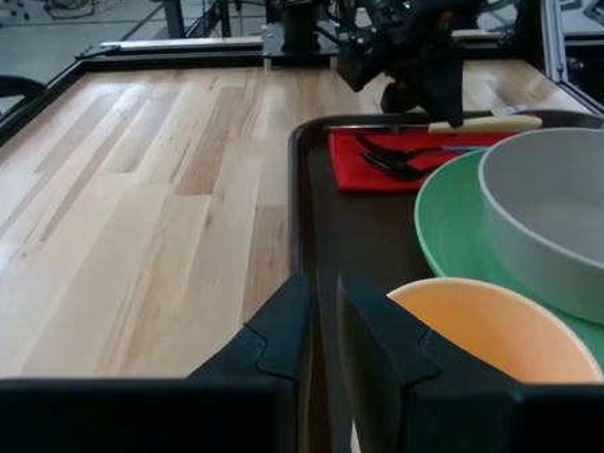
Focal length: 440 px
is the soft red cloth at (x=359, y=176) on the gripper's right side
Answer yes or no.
yes

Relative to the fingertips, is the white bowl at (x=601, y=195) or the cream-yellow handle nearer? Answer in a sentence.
My pick is the white bowl.

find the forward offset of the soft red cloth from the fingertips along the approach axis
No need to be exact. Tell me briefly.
31 cm from the fingertips.

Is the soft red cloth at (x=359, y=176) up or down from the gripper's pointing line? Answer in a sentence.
Move the gripper down.

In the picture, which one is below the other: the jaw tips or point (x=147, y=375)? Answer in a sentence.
Point (x=147, y=375) appears below the jaw tips in the picture.

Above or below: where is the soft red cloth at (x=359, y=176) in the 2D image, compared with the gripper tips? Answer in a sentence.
In the 2D image, the soft red cloth at (x=359, y=176) is above the gripper tips.

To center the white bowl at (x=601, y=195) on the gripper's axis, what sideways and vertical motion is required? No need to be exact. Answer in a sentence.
Move the gripper 23 cm right and 4 cm down.

